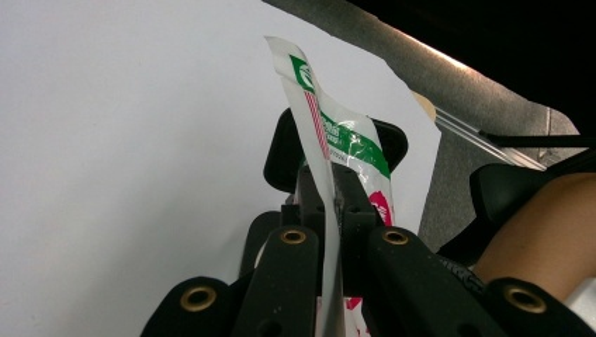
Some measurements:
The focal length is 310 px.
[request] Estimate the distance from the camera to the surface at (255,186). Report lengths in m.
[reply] 0.301m
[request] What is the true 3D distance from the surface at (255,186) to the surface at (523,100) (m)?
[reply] 1.702m
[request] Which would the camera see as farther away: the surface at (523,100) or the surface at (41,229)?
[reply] The surface at (523,100)
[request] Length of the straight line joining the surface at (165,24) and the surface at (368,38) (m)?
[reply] 1.226m
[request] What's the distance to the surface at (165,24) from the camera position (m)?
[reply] 0.357m
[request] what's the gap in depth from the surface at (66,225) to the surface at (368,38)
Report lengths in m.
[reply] 1.151m
